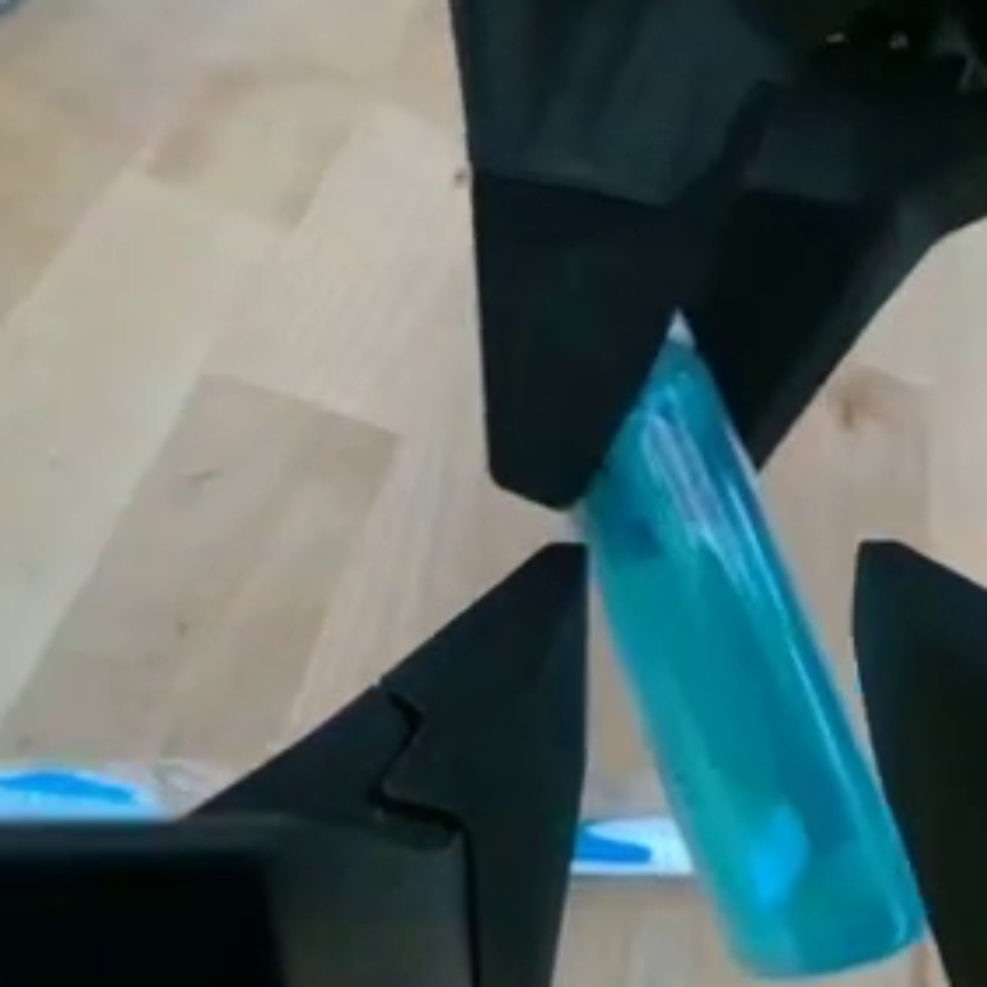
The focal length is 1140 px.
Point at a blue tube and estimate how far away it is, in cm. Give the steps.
Location: (768, 775)
Edge pixels: (638, 704), (810, 635)
Apparent size = sqrt((810 - 638)**2 + (704 - 635)**2) = 185 px
Physical size ~ 2.0 cm
Distance = focal length * physical size / apparent size = 1140 * 2.0 / 185 = 12.3 cm
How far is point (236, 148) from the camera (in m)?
0.31
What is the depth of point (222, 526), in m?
0.24
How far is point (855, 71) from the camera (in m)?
0.16
